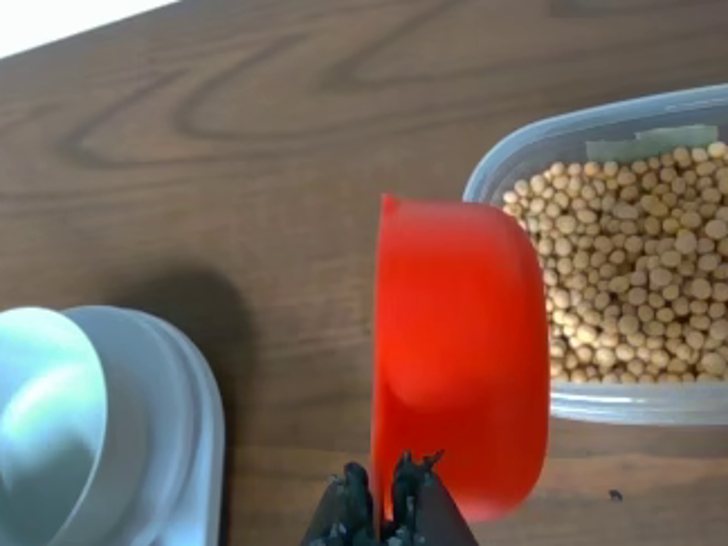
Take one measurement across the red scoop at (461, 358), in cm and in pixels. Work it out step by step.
Real span ≈ 2.7 cm
Edge pixels: (377, 357), (547, 360)
Span in the image = √((547 - 377)² + (360 - 357)²) = 170 px
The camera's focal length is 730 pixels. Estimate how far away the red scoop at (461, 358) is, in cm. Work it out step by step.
Distance from the camera = focal length · real span / span in the image = 730 · 2.7 / 170 = 11.6 cm
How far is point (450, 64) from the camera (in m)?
0.405
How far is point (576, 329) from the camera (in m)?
0.271
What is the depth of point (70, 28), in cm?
52.4
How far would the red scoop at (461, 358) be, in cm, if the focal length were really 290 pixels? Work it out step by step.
Distance from the camera = focal length · real span / span in the image = 290 · 2.7 / 170 = 4.6 cm
